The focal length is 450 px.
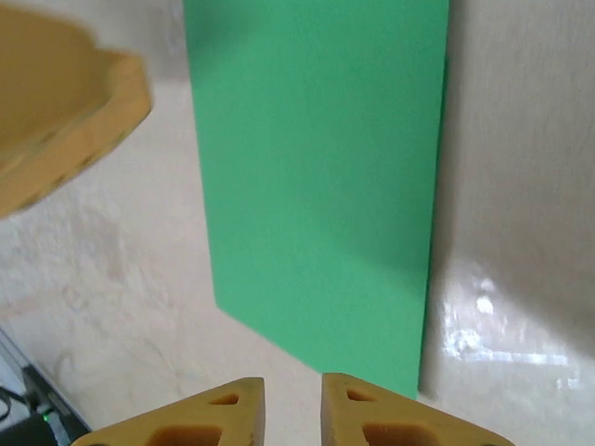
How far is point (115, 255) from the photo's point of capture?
9.83 inches

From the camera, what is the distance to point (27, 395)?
0.48 m

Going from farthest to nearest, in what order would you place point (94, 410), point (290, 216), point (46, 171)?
point (94, 410), point (290, 216), point (46, 171)

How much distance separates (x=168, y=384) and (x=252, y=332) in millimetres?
100

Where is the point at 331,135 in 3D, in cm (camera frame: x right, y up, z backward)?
(1.0, 2.5, -12.7)

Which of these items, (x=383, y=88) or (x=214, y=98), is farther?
(x=214, y=98)

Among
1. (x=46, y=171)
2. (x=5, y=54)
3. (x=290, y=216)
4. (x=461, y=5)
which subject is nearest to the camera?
(x=5, y=54)

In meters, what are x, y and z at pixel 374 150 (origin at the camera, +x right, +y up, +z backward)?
(0.020, 0.019, -0.118)

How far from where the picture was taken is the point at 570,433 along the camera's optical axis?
0.332ft

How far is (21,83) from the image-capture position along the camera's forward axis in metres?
0.08

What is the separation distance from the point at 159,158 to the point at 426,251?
4.97 inches

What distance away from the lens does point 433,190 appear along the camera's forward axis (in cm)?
11.0

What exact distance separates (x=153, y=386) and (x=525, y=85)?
0.822ft

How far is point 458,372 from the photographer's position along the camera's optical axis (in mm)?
117

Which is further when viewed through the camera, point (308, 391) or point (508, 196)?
point (308, 391)

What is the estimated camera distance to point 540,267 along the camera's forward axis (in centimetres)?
9.7

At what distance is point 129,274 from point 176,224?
0.07 m

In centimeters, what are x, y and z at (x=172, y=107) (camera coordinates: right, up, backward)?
(-4.9, 4.5, -17.5)

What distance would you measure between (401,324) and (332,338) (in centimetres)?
2.9

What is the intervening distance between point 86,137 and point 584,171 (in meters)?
0.12

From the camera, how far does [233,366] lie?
7.64 inches

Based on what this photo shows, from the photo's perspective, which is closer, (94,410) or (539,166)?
(539,166)

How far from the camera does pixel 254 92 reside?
14.3cm
